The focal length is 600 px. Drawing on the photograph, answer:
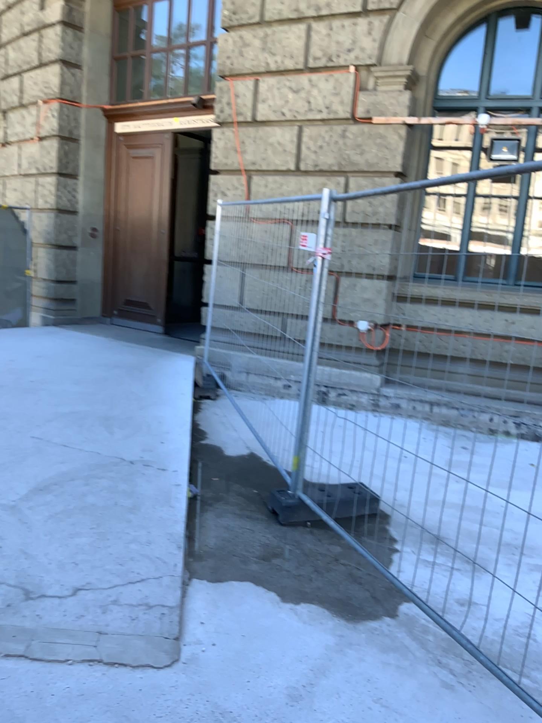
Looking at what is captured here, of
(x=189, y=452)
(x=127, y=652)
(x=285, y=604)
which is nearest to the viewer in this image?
(x=127, y=652)

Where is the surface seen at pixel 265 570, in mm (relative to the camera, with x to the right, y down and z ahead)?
(-35, 1071, 3068)

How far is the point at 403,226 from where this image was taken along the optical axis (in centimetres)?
279

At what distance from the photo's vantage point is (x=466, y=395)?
243 centimetres

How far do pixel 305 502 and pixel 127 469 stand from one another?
1183 mm

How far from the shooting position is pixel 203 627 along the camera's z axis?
2.54 m

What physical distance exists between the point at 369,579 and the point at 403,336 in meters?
1.27

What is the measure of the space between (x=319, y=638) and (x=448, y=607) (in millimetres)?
730

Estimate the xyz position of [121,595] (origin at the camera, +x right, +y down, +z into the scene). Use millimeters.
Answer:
(-657, 1030, 2633)

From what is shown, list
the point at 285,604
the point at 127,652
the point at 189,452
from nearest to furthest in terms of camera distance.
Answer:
the point at 127,652 < the point at 285,604 < the point at 189,452

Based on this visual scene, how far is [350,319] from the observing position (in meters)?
3.19

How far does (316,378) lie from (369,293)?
752 mm

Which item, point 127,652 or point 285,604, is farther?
point 285,604

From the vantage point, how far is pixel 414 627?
2.70 m

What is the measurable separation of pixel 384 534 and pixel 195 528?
111 cm

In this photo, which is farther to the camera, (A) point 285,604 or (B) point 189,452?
(B) point 189,452

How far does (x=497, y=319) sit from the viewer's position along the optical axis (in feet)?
7.52

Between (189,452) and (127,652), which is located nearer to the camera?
(127,652)

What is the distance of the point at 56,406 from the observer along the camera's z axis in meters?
4.92

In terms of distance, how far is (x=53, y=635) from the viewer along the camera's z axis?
7.73ft

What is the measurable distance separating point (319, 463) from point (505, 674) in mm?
2549

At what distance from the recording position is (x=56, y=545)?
299 cm

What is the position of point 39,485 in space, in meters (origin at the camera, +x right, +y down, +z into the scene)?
(-1.38, 0.75, 3.59)
